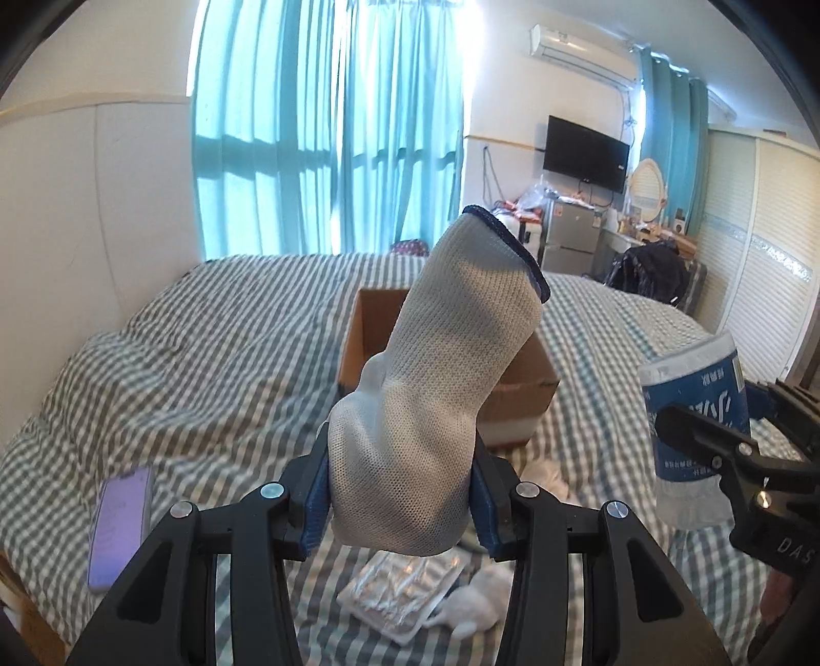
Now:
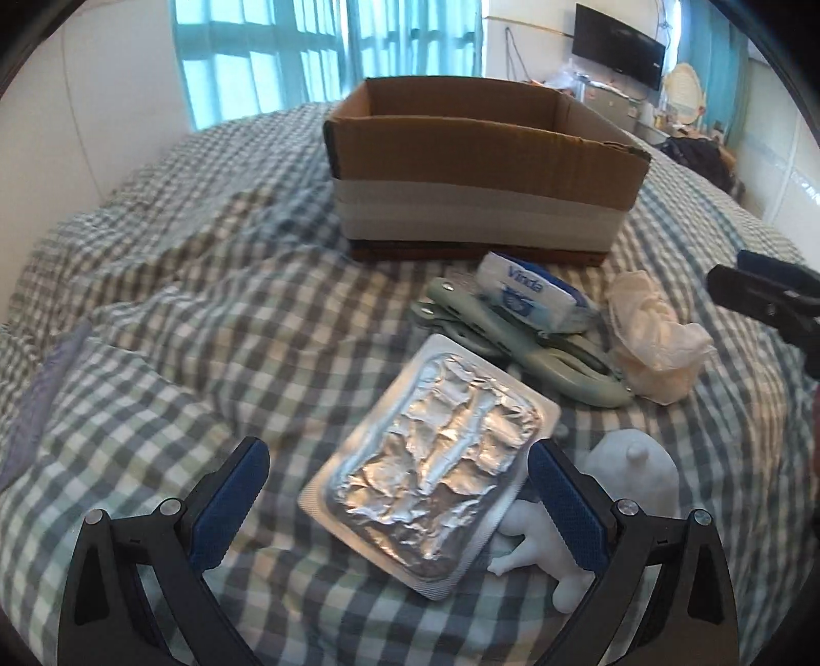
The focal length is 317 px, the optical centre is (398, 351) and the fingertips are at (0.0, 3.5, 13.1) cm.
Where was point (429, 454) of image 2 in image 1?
[398, 579]
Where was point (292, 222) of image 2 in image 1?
[310, 425]
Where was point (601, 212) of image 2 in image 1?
[521, 421]
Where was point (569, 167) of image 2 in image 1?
[496, 404]
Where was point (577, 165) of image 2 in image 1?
[501, 401]
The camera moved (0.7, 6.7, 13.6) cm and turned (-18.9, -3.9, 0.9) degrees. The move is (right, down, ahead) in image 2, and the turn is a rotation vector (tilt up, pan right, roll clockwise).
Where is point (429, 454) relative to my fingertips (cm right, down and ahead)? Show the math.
Same point in image 1: (398, 579)
Lens distortion: too large to triangulate
Estimated depth ≈ 11.5 cm
Right of the camera ≈ 1.2 cm
Down from the camera ≈ 3.9 cm
Offset = (right, down, depth) − fingertips = (1.2, 3.9, 11.5) − (0.0, 3.5, 13.1) = (1.2, 0.4, -1.6) cm
Between the fingers? yes
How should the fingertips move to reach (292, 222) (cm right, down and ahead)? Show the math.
Same point in image 1: (310, 425)
Lens distortion: too large to triangulate
Estimated depth ≈ 22.0 cm
Right of the camera ≈ -8.2 cm
Down from the camera ≈ -10.0 cm
Offset = (right, down, depth) − fingertips = (-8.2, -10.0, 22.0) − (0.0, 3.5, 13.1) = (-8.2, -13.5, 8.9) cm
Between the fingers? no
